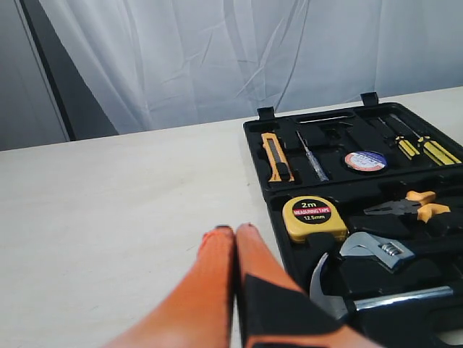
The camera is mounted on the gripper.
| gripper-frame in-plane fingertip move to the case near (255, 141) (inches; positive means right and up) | (+1.5, -3.9) |
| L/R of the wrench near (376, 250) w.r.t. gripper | right |
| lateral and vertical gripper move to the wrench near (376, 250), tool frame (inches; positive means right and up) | (+5.4, -5.1) |
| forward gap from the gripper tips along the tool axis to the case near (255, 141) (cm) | 43.0 |
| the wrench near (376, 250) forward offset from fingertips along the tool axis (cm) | 18.6 |
